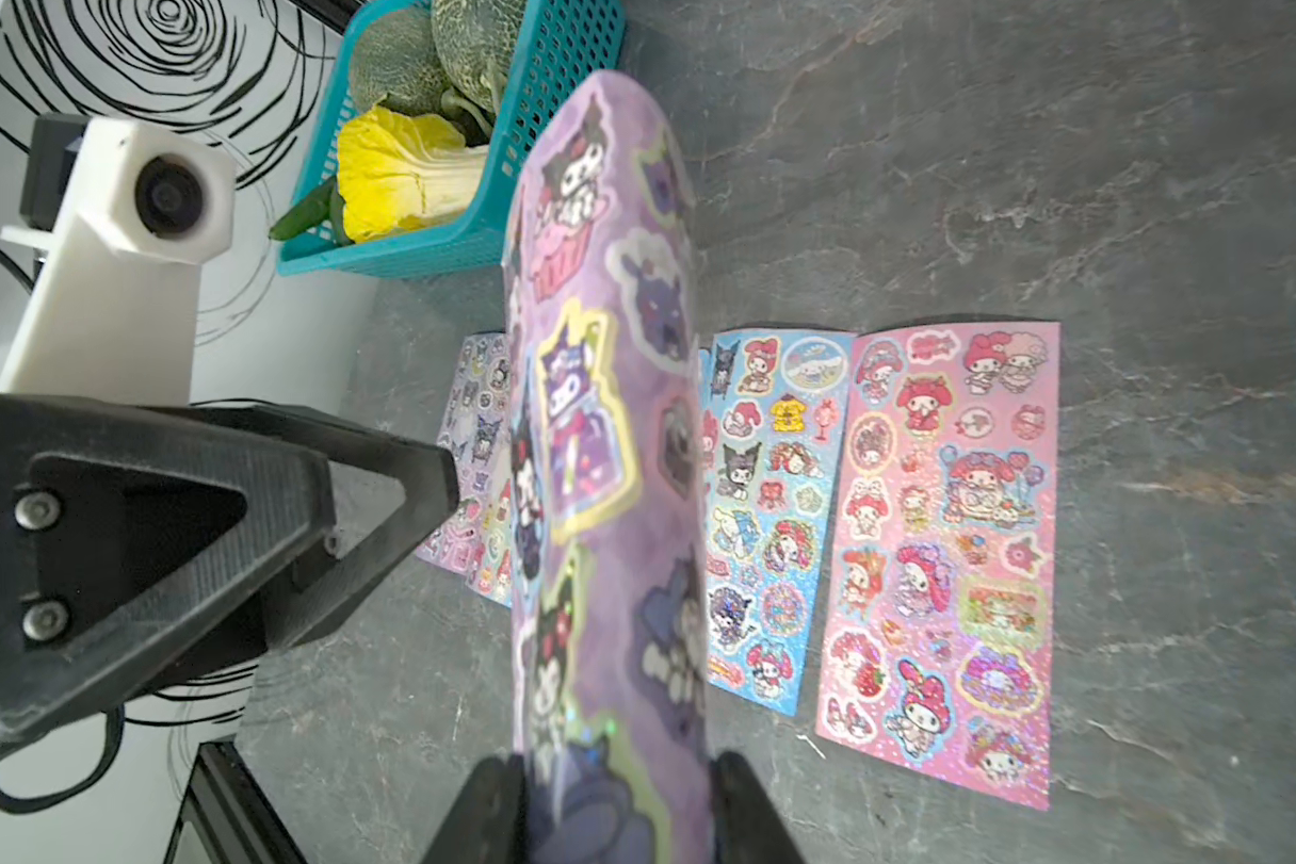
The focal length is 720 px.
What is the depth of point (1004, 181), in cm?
32.0
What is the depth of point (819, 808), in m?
0.302
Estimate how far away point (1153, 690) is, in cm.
23.8
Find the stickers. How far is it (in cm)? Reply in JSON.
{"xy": [939, 544], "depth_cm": 29.4}
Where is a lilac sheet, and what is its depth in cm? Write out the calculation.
Position in the image: (604, 453)
Edge pixels: (513, 548), (704, 546)
Size in pixels = √((704 - 513)² + (548 - 546)²) = 191 px
Physical size ≈ 2.4 cm
Depth = focal length · physical size / size in pixels = 720 · 2.4 / 191 = 9.0 cm
